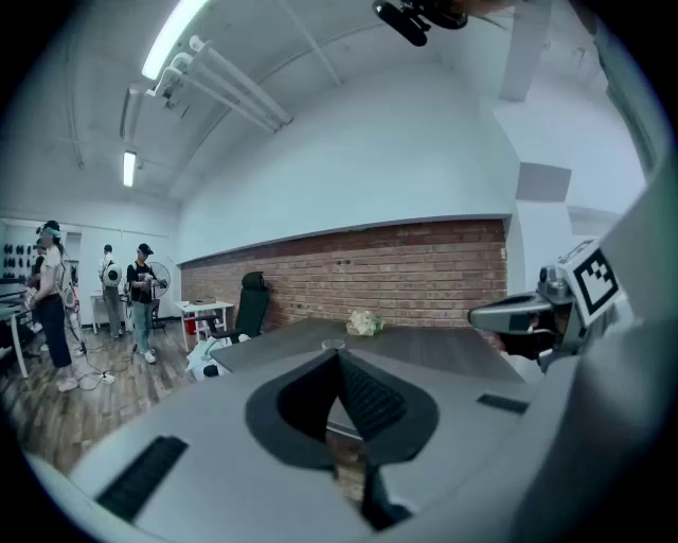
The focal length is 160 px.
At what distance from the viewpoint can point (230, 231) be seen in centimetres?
167.7

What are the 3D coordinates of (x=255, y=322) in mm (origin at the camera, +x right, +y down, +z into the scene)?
(-700, 441, 1234)

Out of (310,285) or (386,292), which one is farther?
(310,285)

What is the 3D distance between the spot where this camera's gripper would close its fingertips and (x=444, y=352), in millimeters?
710

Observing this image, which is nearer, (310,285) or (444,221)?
(444,221)

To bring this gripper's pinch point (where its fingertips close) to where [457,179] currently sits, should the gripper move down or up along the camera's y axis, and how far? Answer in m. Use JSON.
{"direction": "up", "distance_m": 0.586}

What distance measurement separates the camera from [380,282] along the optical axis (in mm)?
1055

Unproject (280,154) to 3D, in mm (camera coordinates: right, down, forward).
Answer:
(-593, -1192, 1366)

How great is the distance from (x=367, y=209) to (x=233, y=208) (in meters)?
1.670

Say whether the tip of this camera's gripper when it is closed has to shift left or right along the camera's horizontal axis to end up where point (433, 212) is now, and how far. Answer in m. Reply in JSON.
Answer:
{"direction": "right", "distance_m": 0.531}

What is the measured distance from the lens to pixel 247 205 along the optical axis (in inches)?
60.63

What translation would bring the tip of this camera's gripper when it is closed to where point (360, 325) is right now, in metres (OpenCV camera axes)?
(0.117, 0.249, 0.754)

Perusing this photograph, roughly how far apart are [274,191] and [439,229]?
1.400m

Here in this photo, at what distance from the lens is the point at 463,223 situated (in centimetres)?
83.4

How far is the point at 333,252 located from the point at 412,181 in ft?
2.411

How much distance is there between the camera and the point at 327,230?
111.7cm

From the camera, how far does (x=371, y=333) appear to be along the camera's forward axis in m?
0.860

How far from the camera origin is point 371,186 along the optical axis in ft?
3.143

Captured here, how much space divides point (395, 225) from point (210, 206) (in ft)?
8.989

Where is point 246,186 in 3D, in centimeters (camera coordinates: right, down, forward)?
(-107.2, -99.1, 158.5)

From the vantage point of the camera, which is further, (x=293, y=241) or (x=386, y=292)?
(x=293, y=241)

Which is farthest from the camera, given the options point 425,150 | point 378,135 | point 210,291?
point 210,291

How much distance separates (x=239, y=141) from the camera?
1827 mm

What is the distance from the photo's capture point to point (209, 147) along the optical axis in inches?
69.76

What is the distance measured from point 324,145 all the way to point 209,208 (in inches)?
85.59

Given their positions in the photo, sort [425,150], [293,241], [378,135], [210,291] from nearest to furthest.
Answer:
[425,150]
[378,135]
[293,241]
[210,291]

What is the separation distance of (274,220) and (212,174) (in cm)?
232.9
